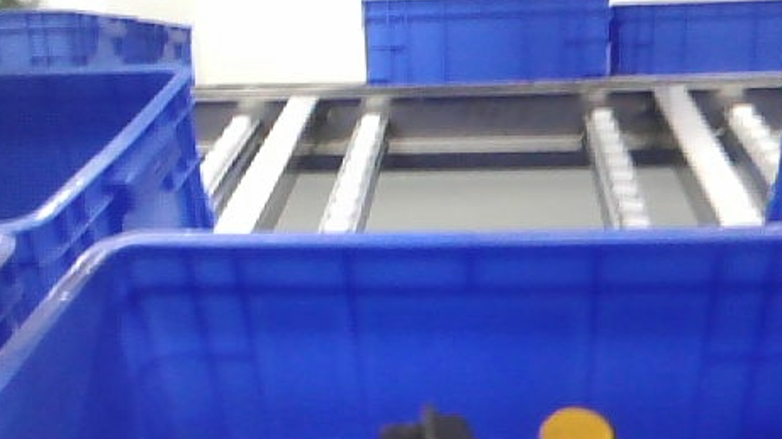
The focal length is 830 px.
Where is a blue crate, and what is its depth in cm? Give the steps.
Pixel: (492, 38)
Opposite edges: (368, 42), (608, 34)
Span in pixels = sqrt((608 - 368)^2 + (42 - 34)^2) = 240 px
Physical span: about 41.5 cm
Depth = focal length * physical span / span in pixels = 830 * 41.5 / 240 = 143.5 cm
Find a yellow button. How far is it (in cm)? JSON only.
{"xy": [575, 434], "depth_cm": 43.9}
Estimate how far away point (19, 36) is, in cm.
151.7
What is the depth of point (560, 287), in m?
0.468
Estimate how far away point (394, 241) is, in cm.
46.6
